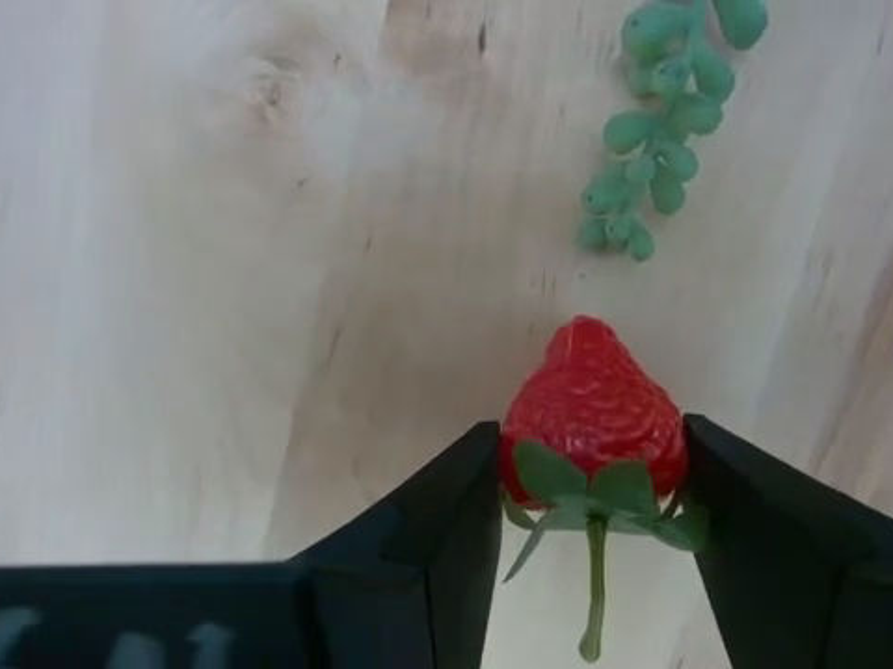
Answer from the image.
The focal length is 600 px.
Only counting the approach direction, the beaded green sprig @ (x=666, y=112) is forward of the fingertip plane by 15 mm.
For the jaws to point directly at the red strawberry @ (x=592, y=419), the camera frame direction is up.
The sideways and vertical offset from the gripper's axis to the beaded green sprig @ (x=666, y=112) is 13 mm to the right and 57 mm up.
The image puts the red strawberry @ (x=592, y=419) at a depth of 91 mm.
